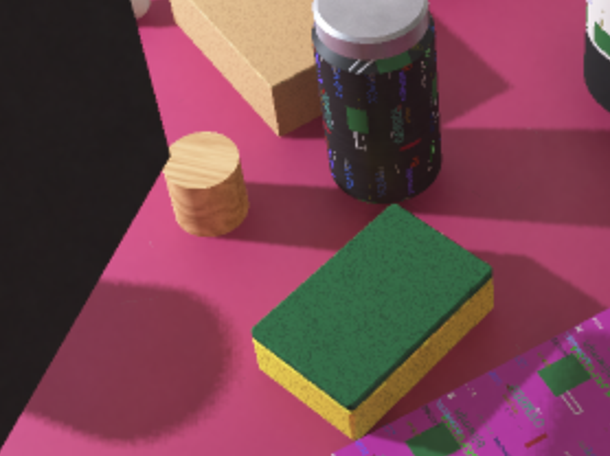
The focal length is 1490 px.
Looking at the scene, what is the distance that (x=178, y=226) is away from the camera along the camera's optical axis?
2.638ft

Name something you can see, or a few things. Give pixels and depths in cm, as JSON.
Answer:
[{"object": "sponge", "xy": [374, 321], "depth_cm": 71.2}]

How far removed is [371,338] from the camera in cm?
70.5

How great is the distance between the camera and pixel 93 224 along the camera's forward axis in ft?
2.099

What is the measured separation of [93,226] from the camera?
0.640 meters

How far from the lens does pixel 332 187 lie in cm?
81.0

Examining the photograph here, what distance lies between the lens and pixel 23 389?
61.4 cm

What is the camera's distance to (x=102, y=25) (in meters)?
0.605

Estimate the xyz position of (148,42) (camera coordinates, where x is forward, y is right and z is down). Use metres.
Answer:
(0.897, -0.093, -0.111)

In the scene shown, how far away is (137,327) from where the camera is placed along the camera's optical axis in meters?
0.765
